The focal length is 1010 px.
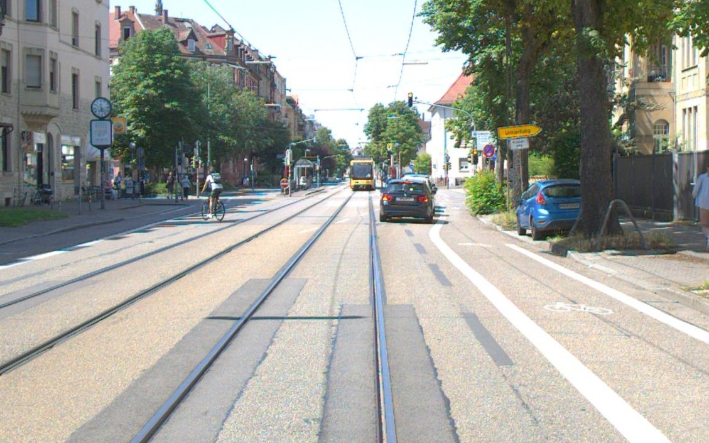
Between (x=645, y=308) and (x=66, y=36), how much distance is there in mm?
50960

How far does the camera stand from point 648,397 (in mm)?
6947

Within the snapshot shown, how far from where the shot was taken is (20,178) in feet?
163

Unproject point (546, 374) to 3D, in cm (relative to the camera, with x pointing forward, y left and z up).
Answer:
(781, -147, -112)

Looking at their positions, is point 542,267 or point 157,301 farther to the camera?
point 542,267

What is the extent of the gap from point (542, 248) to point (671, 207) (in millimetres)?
9726

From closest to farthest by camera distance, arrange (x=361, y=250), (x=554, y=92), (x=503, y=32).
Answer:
(x=361, y=250) → (x=503, y=32) → (x=554, y=92)

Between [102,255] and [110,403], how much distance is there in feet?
47.9

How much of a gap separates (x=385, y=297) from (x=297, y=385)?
5.29m

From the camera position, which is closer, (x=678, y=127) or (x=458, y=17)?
(x=458, y=17)

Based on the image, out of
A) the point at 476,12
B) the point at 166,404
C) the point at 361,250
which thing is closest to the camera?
the point at 166,404

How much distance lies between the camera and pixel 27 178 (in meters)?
51.0

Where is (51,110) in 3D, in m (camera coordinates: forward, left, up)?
(51.12, 15.15, 5.31)

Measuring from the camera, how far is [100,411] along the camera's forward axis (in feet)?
22.0

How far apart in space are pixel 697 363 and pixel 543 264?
32.2 feet

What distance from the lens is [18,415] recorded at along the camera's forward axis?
6.64 metres

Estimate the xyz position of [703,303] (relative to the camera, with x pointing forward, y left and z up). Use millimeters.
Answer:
(12225, -4244, -951)

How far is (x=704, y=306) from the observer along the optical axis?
12.1 metres

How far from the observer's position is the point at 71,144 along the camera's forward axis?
58.5 meters

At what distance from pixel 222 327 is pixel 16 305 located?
11.7ft

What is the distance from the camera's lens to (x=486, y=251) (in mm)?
21339

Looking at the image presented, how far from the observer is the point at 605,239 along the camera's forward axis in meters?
20.8

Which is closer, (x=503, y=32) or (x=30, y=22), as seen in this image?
(x=503, y=32)
